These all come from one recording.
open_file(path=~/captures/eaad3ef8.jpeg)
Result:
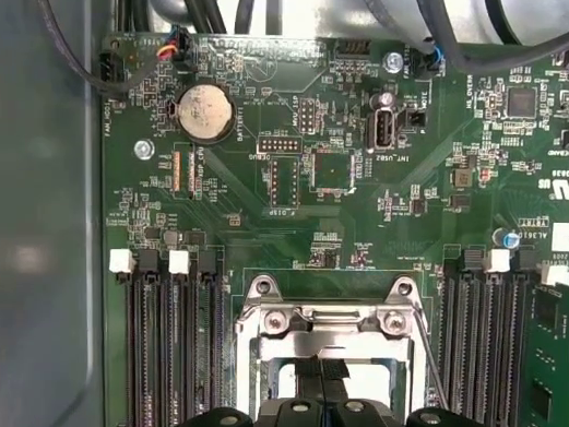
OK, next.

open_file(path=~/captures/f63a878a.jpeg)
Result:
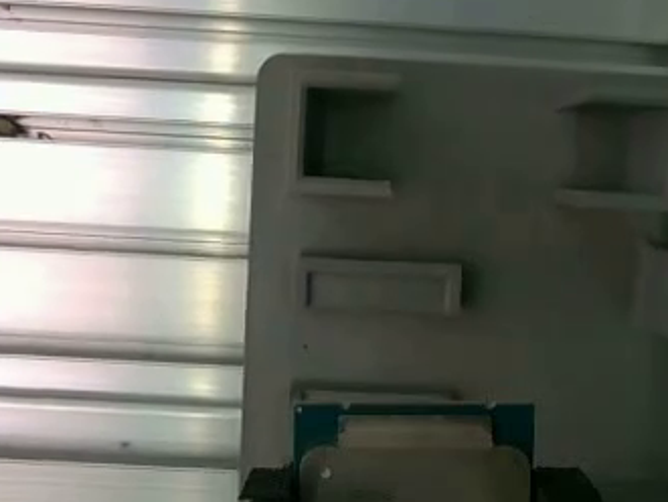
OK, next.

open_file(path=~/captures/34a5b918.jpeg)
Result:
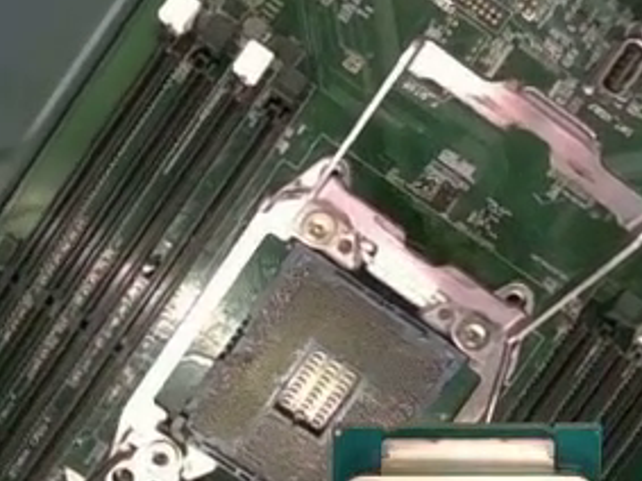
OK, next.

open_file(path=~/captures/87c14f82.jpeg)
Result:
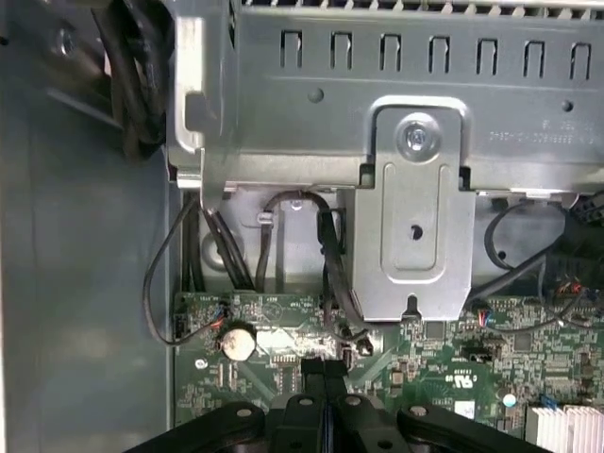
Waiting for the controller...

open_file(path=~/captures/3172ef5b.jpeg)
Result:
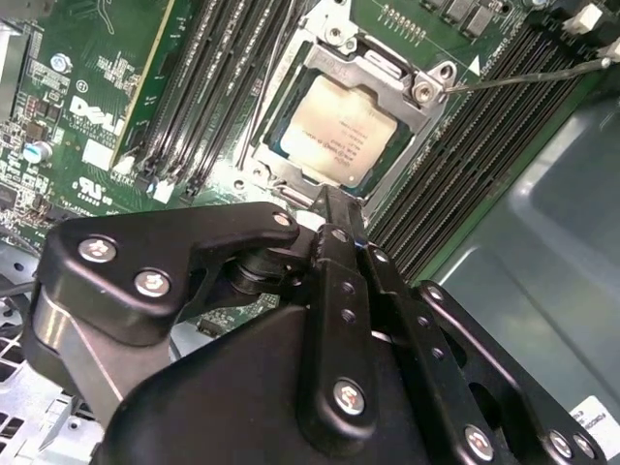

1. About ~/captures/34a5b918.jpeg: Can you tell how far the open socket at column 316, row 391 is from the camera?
0.23 meters
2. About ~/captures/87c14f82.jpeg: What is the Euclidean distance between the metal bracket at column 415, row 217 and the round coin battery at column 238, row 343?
0.14 meters
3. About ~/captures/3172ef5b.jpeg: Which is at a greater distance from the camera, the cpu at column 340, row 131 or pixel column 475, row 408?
The cpu at column 340, row 131
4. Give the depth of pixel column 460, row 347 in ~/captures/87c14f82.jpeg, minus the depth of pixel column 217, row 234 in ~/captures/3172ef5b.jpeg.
0.15 meters
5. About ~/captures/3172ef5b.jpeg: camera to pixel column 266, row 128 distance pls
0.18 meters
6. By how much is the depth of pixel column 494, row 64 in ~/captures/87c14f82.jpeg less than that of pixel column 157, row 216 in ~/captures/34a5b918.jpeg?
0.08 meters
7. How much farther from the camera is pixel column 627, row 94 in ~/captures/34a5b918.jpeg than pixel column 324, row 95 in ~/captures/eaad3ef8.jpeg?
0.05 meters
